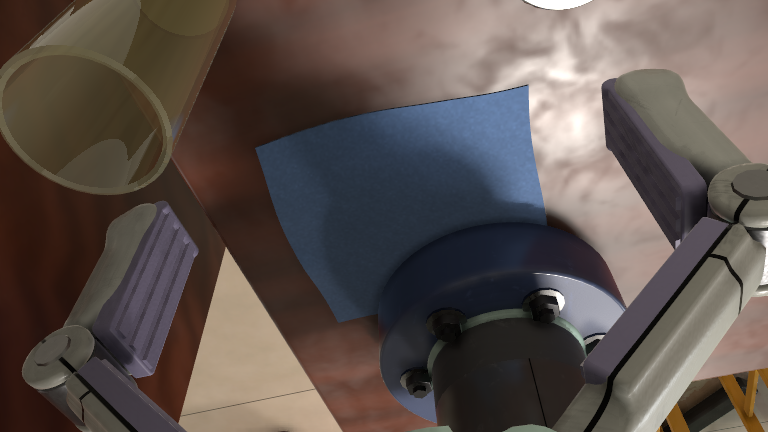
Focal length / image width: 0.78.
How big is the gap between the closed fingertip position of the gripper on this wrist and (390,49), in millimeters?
200

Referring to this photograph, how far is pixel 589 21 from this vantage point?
12.08 inches

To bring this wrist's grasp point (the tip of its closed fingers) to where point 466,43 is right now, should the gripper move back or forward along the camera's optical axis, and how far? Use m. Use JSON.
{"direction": "forward", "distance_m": 0.184}

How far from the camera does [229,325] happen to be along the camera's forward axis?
1538mm

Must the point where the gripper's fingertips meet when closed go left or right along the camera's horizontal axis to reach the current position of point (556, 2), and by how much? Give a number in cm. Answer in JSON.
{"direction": "right", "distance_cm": 8.0}

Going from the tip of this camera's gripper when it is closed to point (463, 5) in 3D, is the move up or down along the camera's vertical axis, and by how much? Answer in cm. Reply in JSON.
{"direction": "up", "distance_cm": 9.4}

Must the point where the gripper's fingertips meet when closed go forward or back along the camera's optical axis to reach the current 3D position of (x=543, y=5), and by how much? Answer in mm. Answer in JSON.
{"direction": "forward", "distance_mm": 150}

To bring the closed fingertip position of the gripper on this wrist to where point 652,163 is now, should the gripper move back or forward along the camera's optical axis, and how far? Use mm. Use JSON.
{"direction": "back", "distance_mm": 32}

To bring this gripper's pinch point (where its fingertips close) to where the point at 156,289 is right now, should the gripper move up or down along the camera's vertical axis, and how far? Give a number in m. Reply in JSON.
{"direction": "down", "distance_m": 0.024}

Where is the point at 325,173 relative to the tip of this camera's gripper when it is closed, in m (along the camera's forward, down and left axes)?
(0.231, -0.015, 0.034)

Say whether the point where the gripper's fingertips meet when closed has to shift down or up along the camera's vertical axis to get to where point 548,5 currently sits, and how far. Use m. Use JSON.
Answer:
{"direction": "up", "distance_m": 0.087}

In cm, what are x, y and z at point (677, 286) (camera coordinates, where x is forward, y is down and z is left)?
(7.6, 0.9, -3.7)

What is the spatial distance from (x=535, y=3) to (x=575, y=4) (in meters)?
0.019

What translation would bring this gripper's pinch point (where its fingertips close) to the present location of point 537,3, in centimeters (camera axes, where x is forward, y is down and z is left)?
(14.9, -8.8, -7.1)

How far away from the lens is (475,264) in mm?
363

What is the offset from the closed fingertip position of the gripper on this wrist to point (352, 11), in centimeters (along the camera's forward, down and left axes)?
(17.2, -9.2, 1.5)

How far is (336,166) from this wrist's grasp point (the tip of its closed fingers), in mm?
231

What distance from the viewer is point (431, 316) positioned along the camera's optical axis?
14.68 inches
